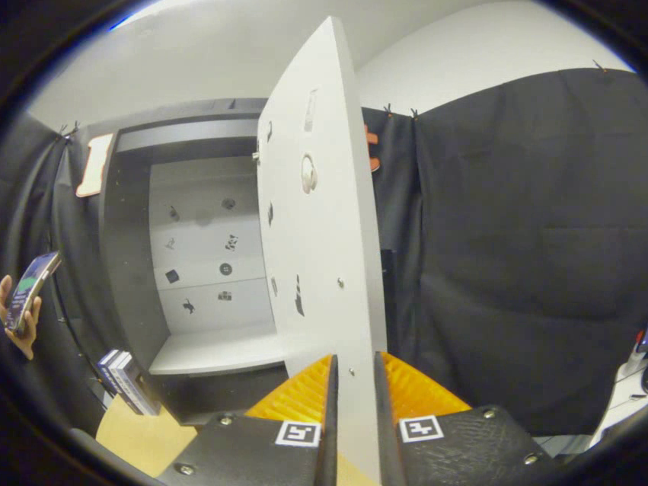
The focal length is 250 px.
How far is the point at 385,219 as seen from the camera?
125.9 cm

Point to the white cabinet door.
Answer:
(321, 226)

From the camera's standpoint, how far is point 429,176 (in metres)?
1.201

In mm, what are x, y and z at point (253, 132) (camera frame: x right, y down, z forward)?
(-171, -298, 523)

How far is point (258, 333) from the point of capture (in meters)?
0.630

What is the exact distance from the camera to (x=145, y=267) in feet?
1.890

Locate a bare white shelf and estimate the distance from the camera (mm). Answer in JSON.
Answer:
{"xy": [215, 353], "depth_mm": 501}

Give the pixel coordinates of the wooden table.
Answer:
[138, 434]

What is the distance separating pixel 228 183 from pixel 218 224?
145 millimetres

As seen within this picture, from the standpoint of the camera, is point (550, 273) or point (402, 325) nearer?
point (550, 273)

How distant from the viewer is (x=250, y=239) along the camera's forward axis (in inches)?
28.99

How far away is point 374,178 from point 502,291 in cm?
88.1

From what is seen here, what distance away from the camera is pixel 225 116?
0.497 meters

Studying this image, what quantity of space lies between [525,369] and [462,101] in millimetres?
1486

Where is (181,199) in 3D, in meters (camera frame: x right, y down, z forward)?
(-0.439, -0.158, 0.668)

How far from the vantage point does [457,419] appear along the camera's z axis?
5.7 centimetres

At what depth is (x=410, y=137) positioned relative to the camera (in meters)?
1.266

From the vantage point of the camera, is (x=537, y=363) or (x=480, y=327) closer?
(x=537, y=363)

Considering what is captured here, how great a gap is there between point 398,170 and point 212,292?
111.6 cm

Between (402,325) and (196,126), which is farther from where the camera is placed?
(402,325)

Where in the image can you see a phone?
[32, 288]
